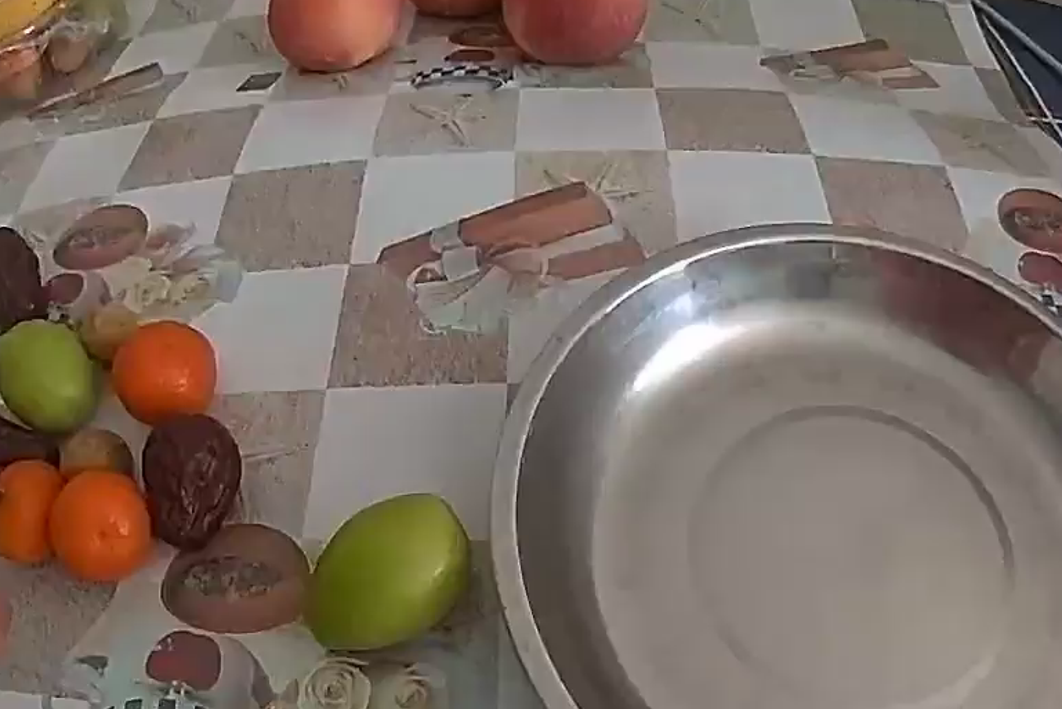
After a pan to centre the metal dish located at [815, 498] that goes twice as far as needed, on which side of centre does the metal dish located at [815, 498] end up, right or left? left
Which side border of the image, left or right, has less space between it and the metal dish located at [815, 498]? right
